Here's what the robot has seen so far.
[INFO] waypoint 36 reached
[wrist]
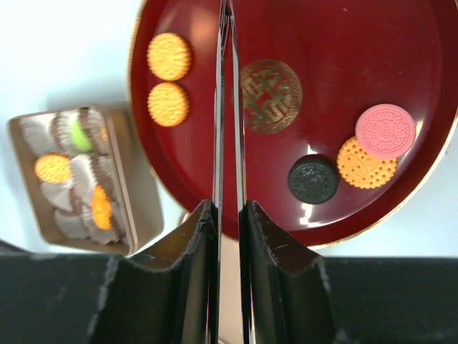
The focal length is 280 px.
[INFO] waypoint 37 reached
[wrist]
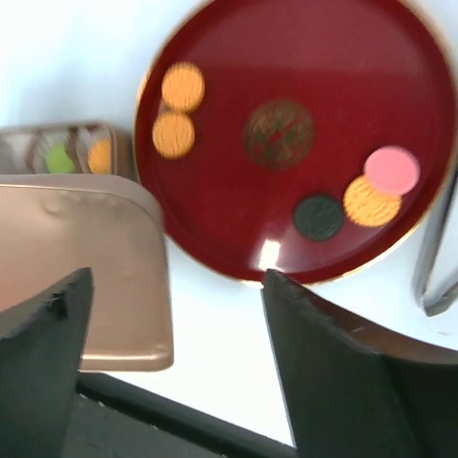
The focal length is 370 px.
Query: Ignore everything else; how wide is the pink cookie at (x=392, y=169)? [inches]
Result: That'd be about 1.8 inches.
